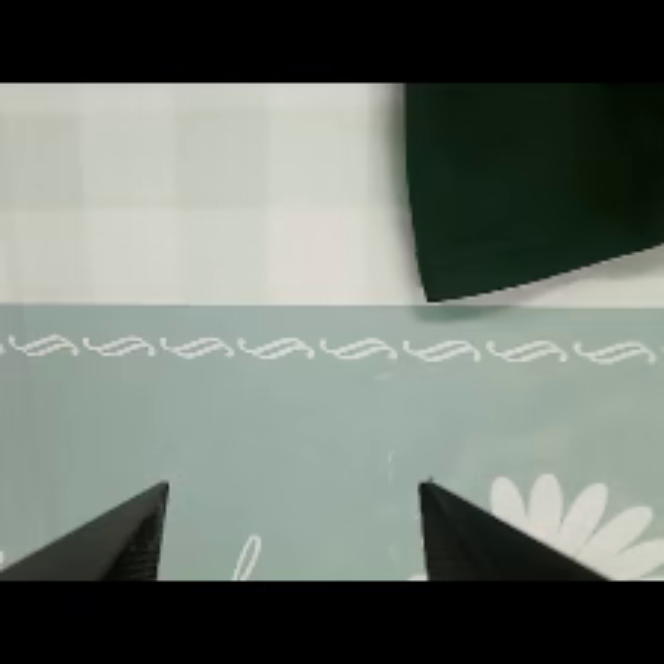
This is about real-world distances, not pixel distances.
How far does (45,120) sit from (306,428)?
6.80 inches

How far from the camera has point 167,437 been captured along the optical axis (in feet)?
1.034

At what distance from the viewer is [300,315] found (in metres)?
0.297

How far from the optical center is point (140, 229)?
0.294 m

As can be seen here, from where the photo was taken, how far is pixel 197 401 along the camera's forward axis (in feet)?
1.017

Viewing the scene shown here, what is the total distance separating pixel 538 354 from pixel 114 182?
0.640 ft

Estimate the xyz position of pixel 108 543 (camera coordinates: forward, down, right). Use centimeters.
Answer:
(14.8, 3.8, -3.9)

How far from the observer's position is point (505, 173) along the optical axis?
27.4 centimetres

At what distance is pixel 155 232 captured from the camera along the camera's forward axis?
294mm

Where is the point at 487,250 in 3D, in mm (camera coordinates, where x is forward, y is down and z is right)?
(281, -49, 82)

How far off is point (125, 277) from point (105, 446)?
0.264ft

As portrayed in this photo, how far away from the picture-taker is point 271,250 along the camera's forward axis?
0.292 m

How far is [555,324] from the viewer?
0.287 metres

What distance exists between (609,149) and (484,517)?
176mm

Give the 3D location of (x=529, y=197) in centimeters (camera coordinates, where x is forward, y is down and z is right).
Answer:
(27.5, -7.0, 9.7)

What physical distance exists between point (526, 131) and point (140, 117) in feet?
0.513

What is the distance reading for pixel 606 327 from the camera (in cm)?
28.5

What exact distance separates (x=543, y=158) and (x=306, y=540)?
0.195 meters
